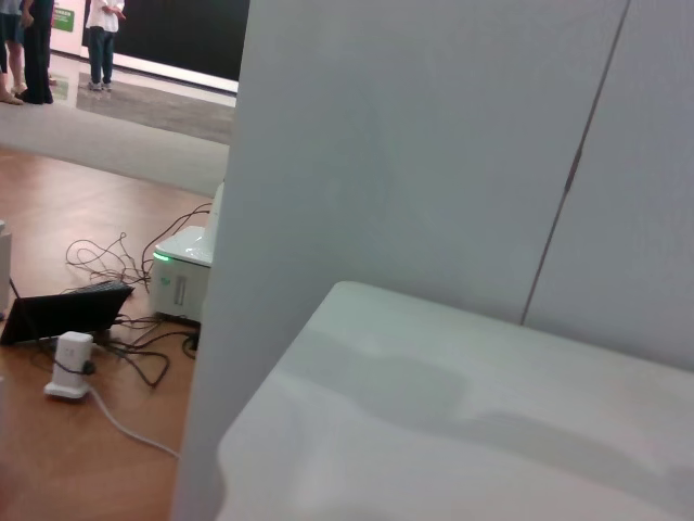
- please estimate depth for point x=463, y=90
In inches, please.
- I'd estimate 27.2 inches.
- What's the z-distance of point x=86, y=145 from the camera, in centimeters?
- It's 362.1 centimeters away.
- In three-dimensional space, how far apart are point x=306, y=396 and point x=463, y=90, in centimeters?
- I get 37.4 centimeters.
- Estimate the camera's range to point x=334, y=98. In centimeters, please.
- Close to 71.8 centimeters.
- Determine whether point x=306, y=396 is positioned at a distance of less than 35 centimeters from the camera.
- no
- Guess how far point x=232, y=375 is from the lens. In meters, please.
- Its depth is about 0.850 meters.
